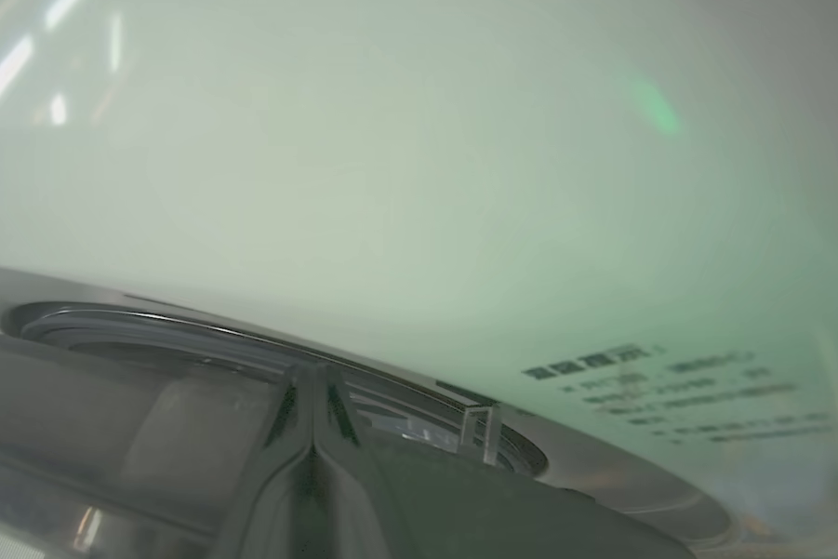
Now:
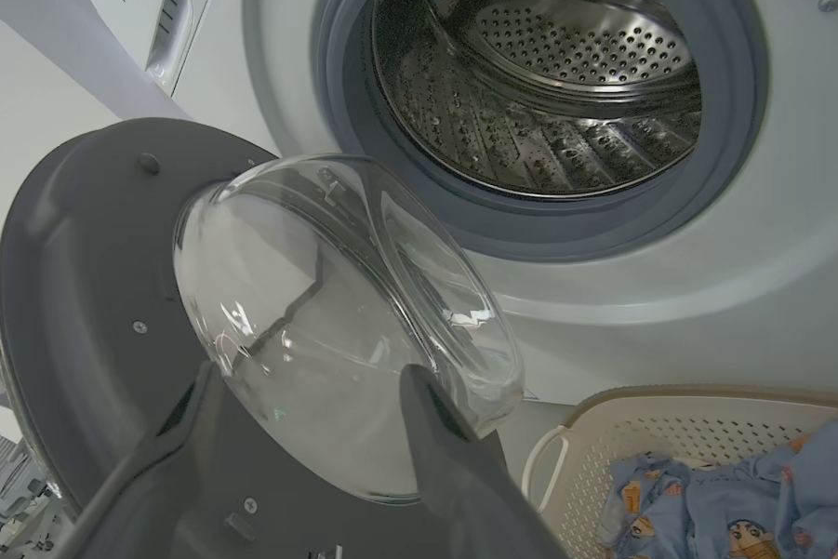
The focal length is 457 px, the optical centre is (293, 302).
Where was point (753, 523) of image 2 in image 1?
out of view
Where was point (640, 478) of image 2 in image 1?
out of view
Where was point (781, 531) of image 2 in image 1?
out of view
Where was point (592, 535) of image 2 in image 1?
out of view
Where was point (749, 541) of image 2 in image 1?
out of view
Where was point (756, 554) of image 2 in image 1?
out of view
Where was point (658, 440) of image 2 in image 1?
out of view
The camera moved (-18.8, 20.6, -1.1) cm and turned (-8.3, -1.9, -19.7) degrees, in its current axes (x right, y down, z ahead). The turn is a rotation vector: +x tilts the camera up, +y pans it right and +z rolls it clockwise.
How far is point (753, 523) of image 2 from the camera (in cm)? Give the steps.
In image 1: out of view, so can't triangulate
Depth by eye ≈ 36.4 cm
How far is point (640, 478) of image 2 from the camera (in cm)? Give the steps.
In image 1: out of view, so can't triangulate
Depth by eye ≈ 45.2 cm
